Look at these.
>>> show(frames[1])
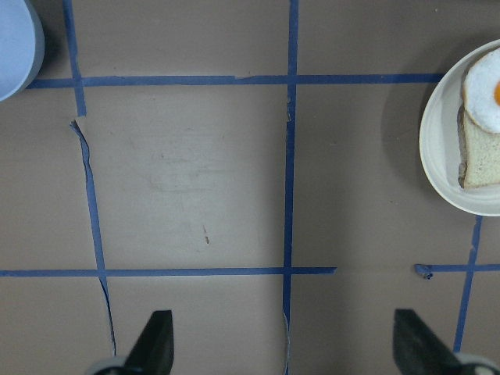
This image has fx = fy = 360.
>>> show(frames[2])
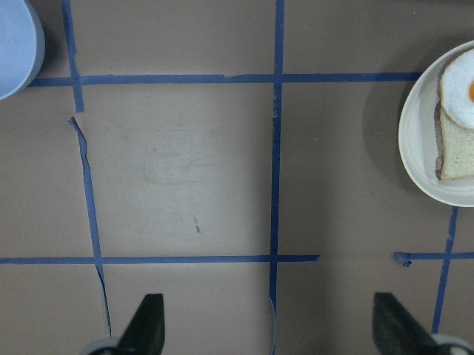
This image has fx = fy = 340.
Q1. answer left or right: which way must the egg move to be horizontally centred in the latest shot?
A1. Left.

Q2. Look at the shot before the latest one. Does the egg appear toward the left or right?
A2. Right.

